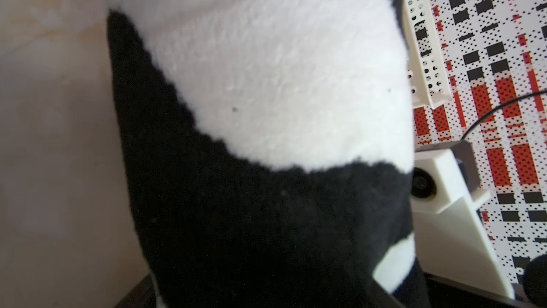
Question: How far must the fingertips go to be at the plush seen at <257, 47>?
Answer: That's about 83 millimeters.

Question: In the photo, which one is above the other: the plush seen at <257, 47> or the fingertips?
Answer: The plush seen at <257, 47> appears above the fingertips in the photo.

